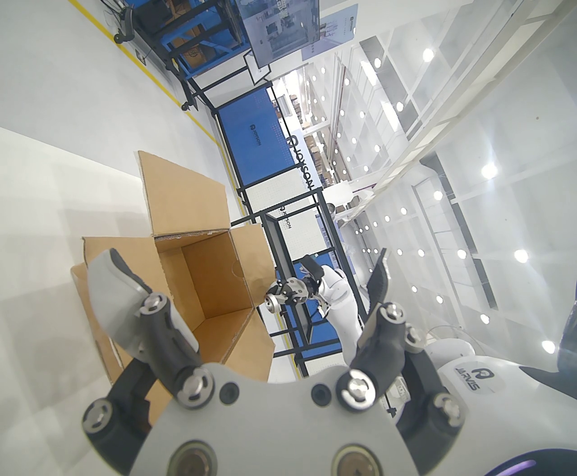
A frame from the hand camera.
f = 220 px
nearest to cam (pixel x=212, y=76|pixel x=454, y=249):
pixel x=212, y=76
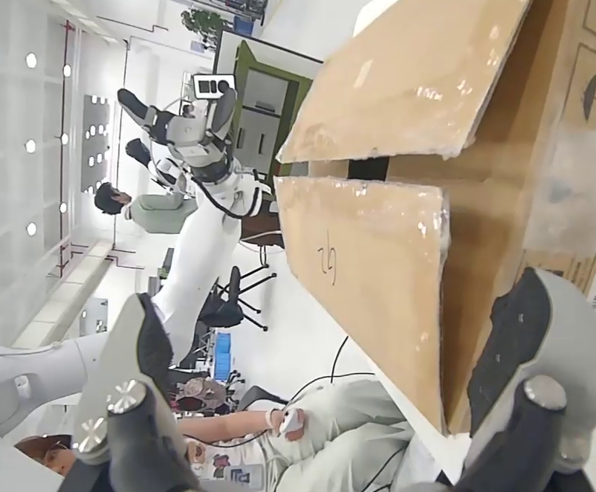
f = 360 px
nearest to cam (pixel x=337, y=423|pixel x=127, y=33):
pixel x=337, y=423
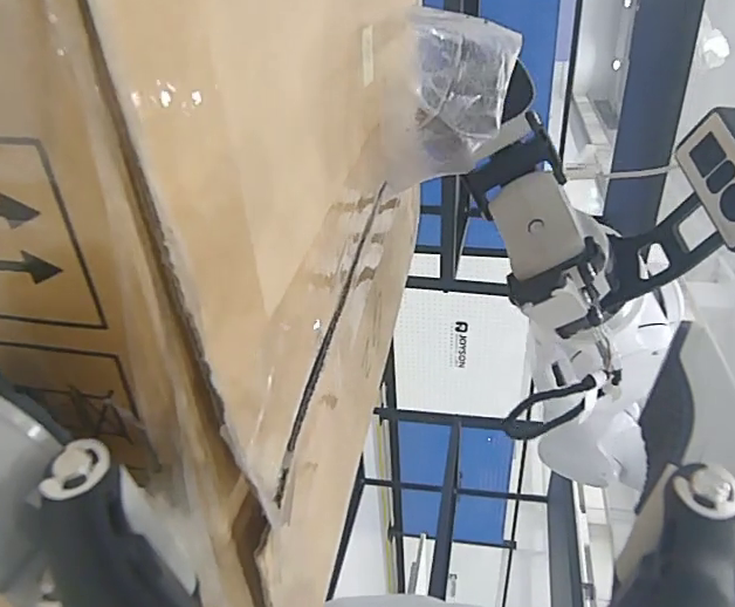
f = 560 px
nearest to cam (pixel x=596, y=249|pixel x=131, y=216):
pixel x=131, y=216
